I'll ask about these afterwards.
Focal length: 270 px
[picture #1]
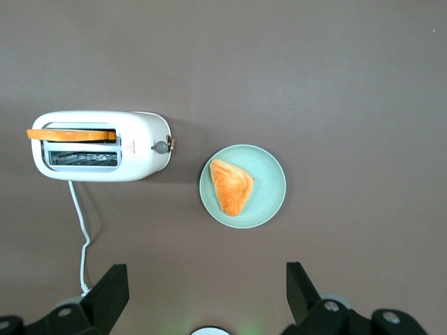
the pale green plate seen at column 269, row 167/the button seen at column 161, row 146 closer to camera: The button
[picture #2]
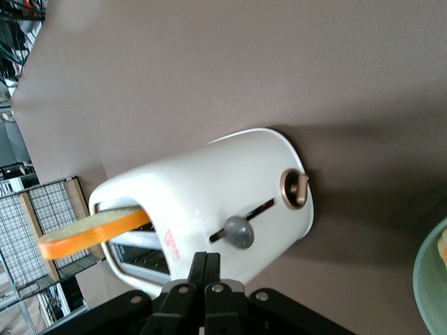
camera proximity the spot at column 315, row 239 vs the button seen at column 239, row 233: The button seen at column 239, row 233
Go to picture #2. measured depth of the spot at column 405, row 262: 24.4 cm
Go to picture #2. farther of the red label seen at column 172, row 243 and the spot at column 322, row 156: The spot at column 322, row 156
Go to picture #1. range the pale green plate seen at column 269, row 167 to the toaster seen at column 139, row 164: 29.3 cm
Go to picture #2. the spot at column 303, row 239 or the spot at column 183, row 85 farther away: The spot at column 183, row 85
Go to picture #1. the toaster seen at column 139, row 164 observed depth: 49.4 cm
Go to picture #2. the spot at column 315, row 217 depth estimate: 29.7 cm
